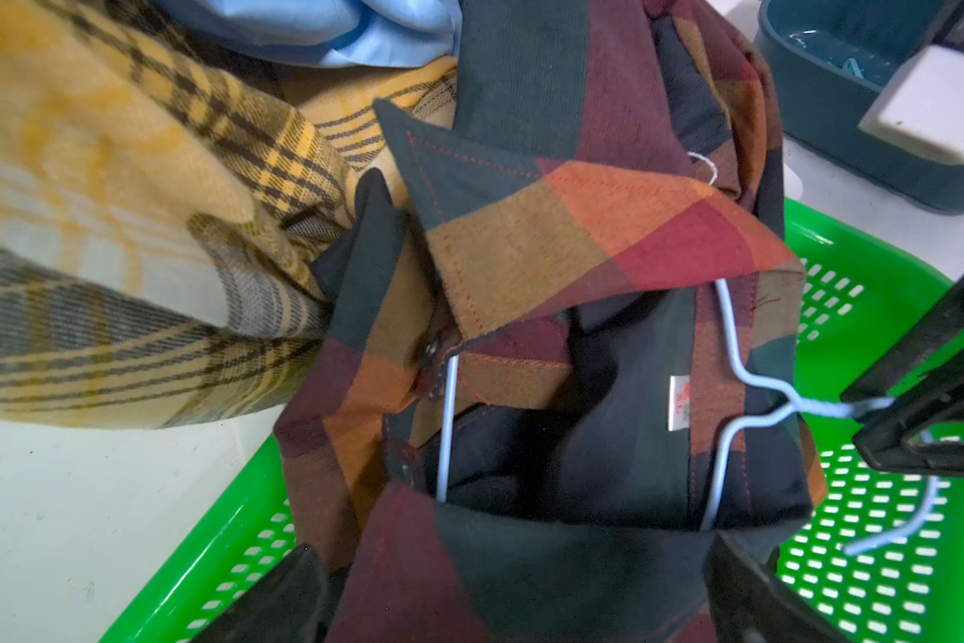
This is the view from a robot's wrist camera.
[request] lateral offset of the green basket at [923, 599] from the gripper fingers?
[reply] 0.151 m right
[request] In gripper-forward terms, how far away is the green basket at [923, 599] from the tips?
[reply] About 0.028 m
[request] Up or down, going by the wrist camera, to point the end effector at the green basket at [923, 599]?
[reply] Down
